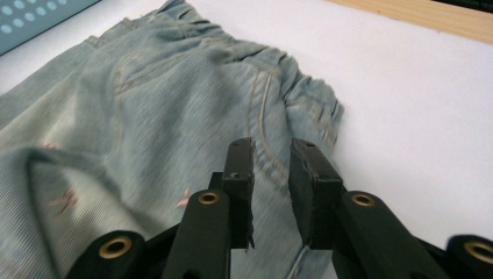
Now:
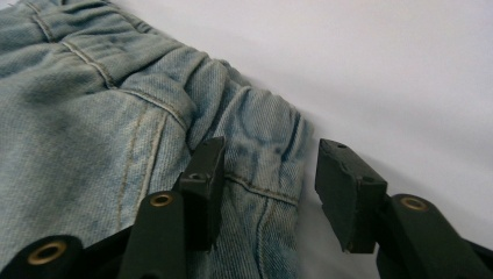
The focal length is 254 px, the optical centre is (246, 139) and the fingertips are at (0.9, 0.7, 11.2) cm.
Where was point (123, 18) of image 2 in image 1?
[222, 31]
